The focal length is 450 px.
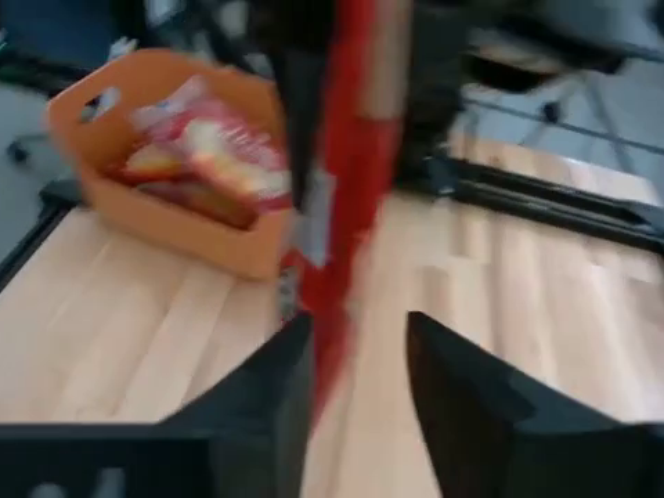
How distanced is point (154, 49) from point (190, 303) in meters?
0.30

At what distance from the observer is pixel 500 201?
0.61 m

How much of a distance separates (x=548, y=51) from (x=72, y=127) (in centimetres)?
43.6

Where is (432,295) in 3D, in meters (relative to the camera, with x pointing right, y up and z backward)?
(0.110, -0.051, -0.496)

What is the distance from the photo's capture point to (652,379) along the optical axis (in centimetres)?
47.6

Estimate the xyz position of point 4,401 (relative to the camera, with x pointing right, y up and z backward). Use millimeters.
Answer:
(-258, -120, -341)

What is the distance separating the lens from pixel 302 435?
0.08 meters

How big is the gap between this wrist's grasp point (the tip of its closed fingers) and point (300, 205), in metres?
0.05

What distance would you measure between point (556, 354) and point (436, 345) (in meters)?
0.46

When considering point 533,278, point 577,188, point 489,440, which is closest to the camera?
point 489,440

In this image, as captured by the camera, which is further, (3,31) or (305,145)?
(3,31)

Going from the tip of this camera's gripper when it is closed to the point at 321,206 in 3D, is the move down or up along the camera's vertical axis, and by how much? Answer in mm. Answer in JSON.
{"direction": "up", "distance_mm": 32}

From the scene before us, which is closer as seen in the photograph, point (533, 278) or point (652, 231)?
point (533, 278)

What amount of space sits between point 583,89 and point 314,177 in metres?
3.69

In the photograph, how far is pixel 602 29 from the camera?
14.7 centimetres

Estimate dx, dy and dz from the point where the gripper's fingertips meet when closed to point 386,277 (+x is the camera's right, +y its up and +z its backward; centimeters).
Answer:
(5.3, -1.3, -39.3)

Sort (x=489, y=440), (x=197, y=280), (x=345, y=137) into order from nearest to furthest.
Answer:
(x=489, y=440) < (x=345, y=137) < (x=197, y=280)

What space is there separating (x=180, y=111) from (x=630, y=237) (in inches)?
23.59

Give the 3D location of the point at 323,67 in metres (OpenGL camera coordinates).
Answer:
(-0.003, 0.057, -0.141)

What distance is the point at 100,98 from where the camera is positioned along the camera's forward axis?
1.527 ft

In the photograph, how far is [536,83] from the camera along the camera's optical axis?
0.20m

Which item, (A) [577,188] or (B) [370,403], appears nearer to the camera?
(B) [370,403]

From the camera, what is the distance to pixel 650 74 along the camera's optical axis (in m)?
3.60

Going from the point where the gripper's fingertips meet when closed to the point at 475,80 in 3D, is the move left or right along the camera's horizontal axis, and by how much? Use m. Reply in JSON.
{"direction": "right", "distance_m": 0.055}

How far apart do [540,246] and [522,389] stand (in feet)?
1.88

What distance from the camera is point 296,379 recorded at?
0.240ft

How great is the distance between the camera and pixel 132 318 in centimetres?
40.9
